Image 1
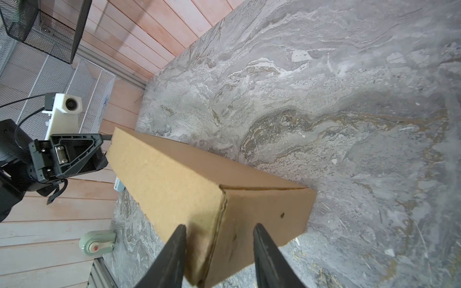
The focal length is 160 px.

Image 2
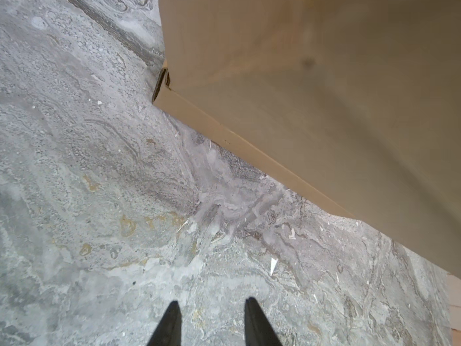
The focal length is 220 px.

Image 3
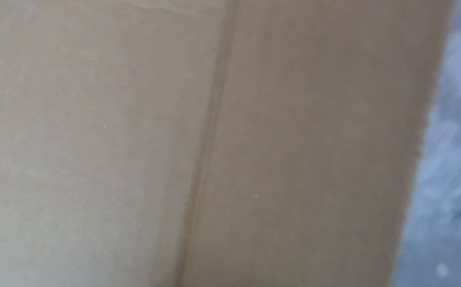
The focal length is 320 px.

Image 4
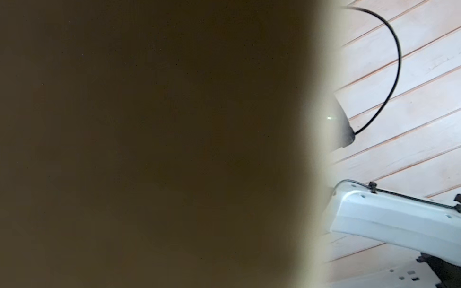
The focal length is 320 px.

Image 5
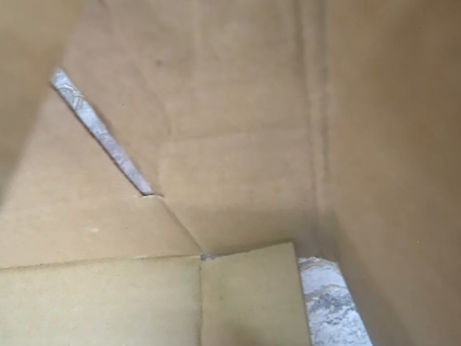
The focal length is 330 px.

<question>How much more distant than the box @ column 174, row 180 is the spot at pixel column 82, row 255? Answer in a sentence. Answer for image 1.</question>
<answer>It's 50.2 centimeters deeper.</answer>
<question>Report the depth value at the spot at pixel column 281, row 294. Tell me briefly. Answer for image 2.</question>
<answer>Roughly 25.8 centimeters.</answer>
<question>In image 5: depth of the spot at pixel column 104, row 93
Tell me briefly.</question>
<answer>7.0 centimeters.</answer>
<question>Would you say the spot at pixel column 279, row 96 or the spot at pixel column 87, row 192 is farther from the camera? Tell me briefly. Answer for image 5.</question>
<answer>The spot at pixel column 87, row 192, I'd say.</answer>
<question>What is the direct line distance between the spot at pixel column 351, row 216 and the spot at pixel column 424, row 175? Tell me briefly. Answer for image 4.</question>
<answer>Close to 45.2 centimeters.</answer>
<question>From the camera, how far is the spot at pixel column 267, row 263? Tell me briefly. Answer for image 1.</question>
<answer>About 6.7 centimeters.</answer>
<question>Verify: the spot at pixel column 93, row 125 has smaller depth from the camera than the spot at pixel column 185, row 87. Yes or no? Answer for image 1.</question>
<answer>No.</answer>
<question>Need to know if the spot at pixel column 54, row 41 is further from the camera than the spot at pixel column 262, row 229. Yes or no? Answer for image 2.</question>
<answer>No.</answer>
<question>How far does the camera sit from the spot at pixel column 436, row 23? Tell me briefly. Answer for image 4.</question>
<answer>Around 74.4 centimeters.</answer>
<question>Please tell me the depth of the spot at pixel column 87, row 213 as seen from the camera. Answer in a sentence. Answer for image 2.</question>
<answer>It's 16.4 centimeters away.</answer>
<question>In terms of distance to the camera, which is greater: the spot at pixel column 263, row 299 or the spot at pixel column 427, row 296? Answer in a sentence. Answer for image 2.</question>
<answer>The spot at pixel column 427, row 296 is the more distant one.</answer>
